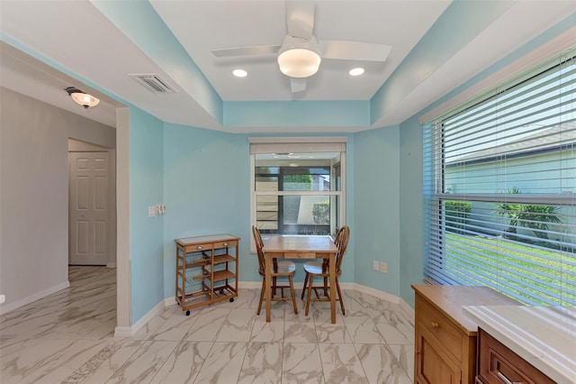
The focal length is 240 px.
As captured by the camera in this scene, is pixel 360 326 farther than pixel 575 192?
Yes

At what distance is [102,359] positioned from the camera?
192cm

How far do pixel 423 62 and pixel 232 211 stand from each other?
8.78ft

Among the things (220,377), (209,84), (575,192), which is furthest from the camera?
(209,84)

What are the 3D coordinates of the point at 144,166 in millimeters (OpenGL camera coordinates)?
(-1525, 272, -2502)

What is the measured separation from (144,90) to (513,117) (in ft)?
8.67

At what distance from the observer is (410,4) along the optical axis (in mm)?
1436

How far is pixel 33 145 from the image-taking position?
2889 millimetres

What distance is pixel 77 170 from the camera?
170 inches

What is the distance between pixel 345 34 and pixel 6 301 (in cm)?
432

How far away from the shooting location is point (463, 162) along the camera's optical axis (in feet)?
6.22

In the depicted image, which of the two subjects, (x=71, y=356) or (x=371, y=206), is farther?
(x=371, y=206)

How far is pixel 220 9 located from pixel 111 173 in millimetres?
3993

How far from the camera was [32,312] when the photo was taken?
2621 mm

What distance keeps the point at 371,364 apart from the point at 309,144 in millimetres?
2501

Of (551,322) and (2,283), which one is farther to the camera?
(2,283)

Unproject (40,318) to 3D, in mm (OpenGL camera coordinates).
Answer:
(-2612, -1337, -2490)

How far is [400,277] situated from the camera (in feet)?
9.30

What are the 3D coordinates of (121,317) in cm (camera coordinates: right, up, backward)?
(-159, -120, -224)

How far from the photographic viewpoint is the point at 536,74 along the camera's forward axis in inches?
50.8

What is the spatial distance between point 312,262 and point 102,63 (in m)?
2.80

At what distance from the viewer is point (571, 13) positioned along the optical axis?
43.3 inches

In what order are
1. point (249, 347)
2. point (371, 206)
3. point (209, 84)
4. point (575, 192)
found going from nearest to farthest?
point (575, 192) → point (249, 347) → point (209, 84) → point (371, 206)
